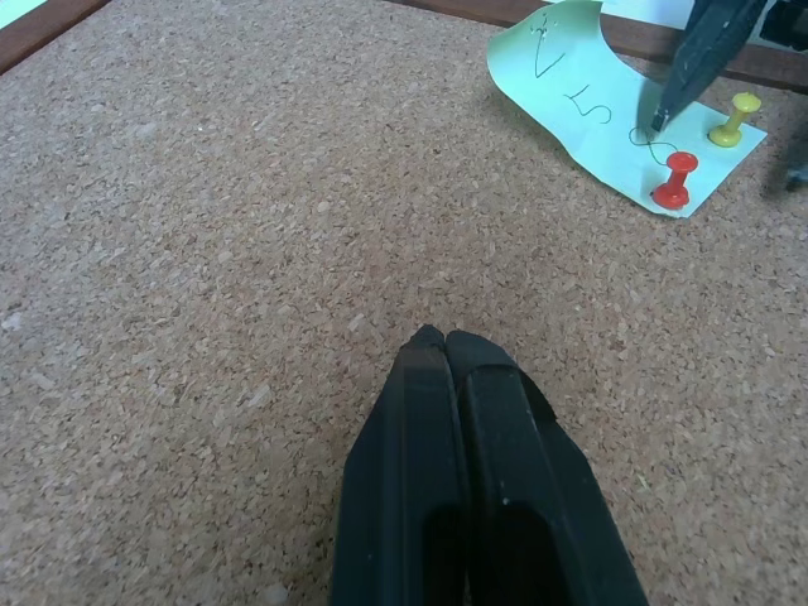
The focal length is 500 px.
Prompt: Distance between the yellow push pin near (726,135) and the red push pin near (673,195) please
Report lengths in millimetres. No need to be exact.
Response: 32

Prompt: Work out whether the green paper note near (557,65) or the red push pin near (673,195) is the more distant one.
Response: green paper note

